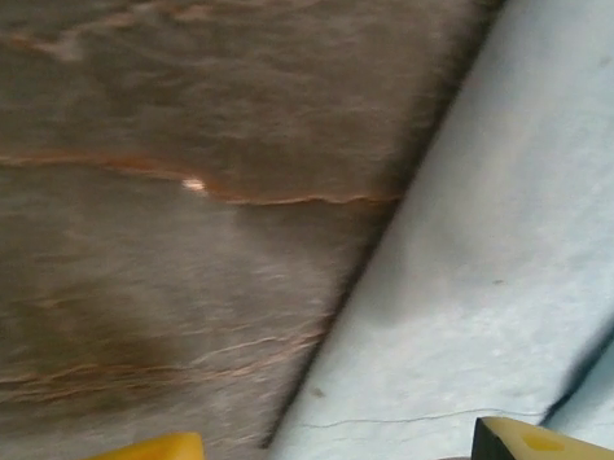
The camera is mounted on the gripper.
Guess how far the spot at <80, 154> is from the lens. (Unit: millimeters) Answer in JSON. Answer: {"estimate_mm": 70}
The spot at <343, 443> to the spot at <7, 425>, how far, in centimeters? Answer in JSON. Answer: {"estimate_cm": 7.3}
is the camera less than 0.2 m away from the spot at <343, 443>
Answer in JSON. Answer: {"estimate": true}
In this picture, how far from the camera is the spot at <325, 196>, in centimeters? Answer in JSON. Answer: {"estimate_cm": 8.8}
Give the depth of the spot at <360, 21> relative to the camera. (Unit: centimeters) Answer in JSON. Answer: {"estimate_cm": 7.3}
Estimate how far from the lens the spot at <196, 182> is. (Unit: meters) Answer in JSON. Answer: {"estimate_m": 0.078}
